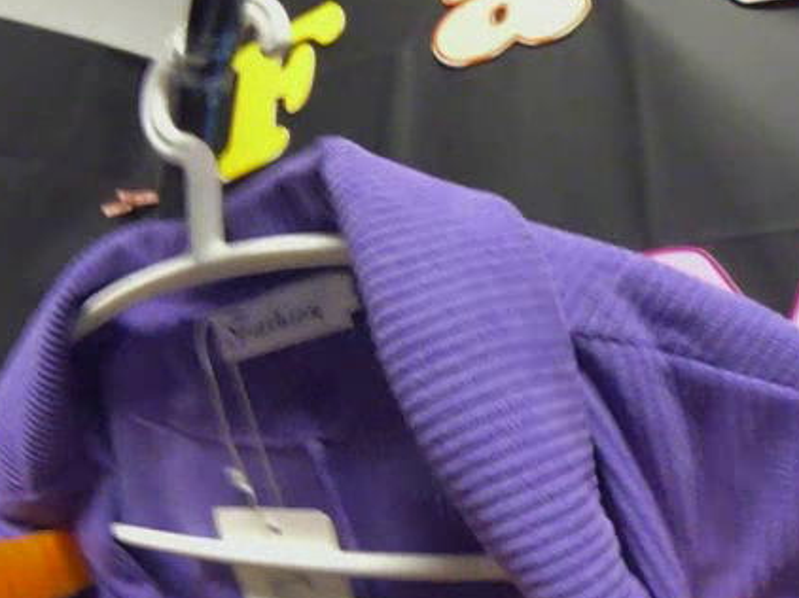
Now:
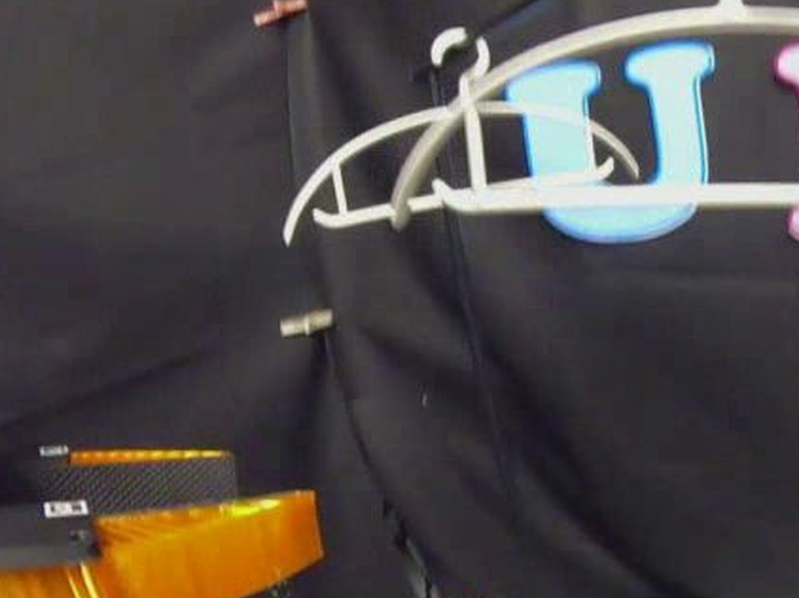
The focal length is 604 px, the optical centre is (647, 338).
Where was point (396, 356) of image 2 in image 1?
hidden
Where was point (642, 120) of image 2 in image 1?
hidden
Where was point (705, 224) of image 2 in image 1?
hidden
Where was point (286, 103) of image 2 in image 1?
hidden
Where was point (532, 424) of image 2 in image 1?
out of view
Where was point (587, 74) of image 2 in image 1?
hidden
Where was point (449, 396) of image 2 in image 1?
out of view
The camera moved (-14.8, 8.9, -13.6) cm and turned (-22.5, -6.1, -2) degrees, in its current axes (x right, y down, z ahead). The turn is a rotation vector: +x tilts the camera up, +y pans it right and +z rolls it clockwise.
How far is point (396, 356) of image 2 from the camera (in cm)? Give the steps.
Same point in image 1: hidden, so can't triangulate
Estimated depth ≈ 110.3 cm
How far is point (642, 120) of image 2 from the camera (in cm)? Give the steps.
Same point in image 1: hidden, so can't triangulate
Estimated depth ≈ 78.9 cm
